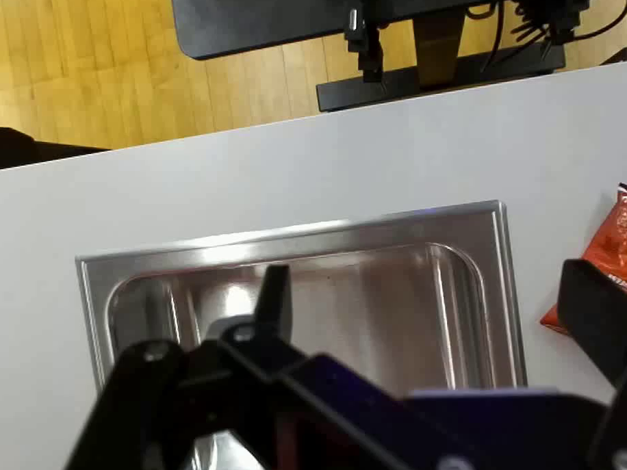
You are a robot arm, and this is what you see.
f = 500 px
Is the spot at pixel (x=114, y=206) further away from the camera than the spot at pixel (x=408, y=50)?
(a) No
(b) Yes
(a) No
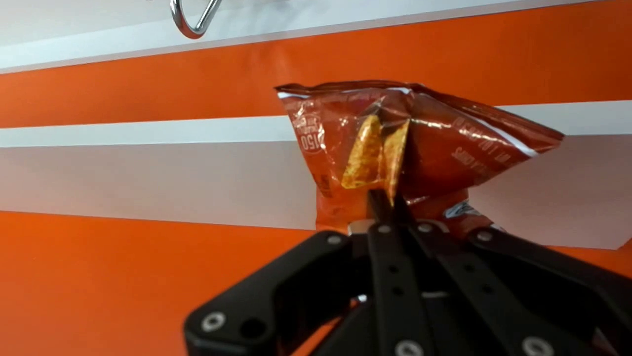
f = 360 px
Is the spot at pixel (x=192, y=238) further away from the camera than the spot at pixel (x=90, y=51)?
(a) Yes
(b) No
(b) No
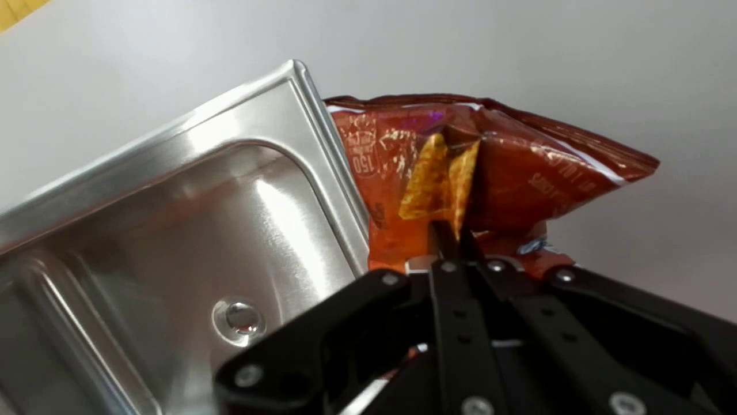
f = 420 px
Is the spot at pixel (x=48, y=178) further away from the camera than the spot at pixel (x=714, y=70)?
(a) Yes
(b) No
(a) Yes
